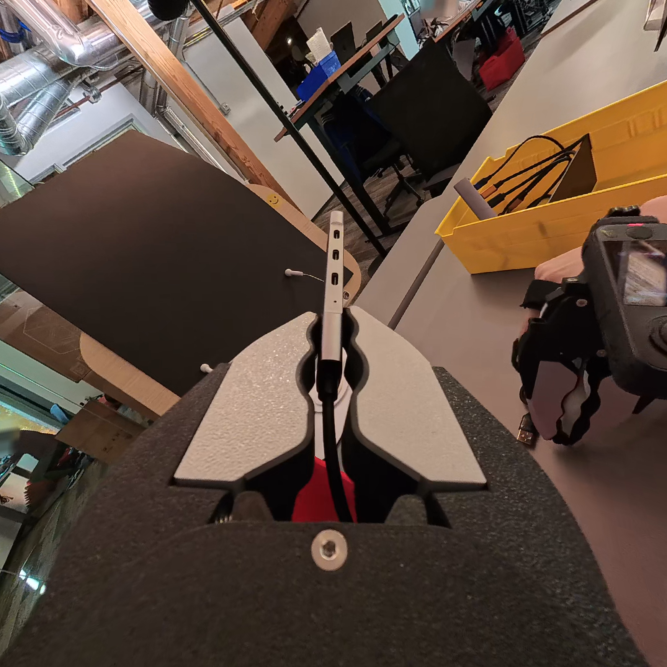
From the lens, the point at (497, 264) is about 0.48 meters away.
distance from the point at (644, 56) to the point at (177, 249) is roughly 1.11 meters
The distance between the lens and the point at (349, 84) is 2.15 meters.
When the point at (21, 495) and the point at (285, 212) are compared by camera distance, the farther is the point at (21, 495).
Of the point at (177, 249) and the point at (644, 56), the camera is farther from the point at (644, 56).
